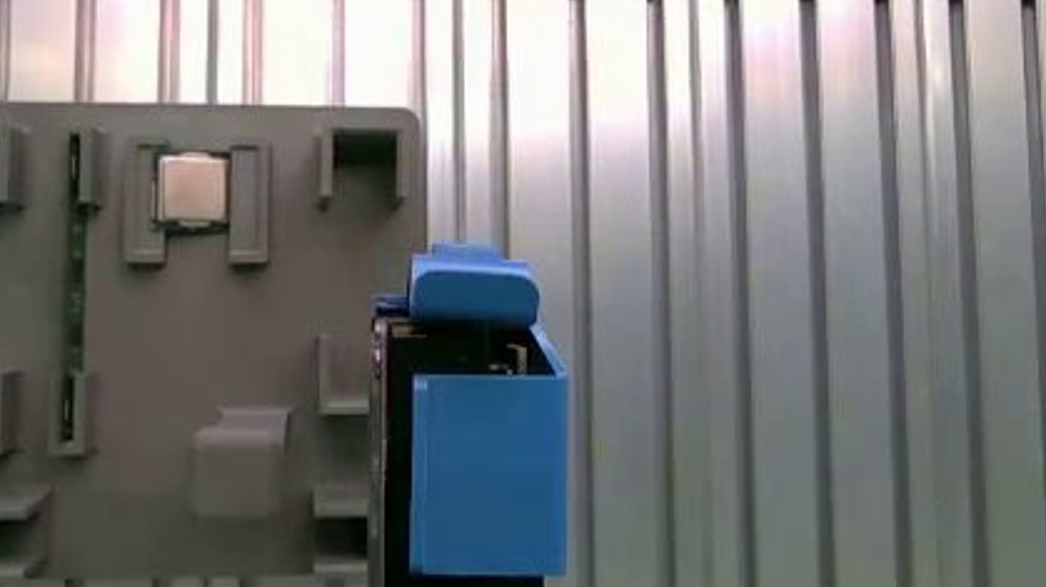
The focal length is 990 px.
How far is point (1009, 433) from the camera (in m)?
0.48
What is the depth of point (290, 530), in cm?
45.2
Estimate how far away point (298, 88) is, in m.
0.47
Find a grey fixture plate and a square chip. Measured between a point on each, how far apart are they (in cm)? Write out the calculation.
Grey fixture plate: at (200, 370), depth ≈ 45.1 cm
Square chip: at (190, 191), depth ≈ 44.9 cm
Gap across the image ≈ 8.2 cm
Depth gap = 45.1 - 44.9 = 0.2 cm
Straight-line distance = √(gap across the image² + depth gap²) = √(8.2² + 0.2²) = 8.2 cm
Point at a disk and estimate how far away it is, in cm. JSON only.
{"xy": [483, 470], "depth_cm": 11.9}
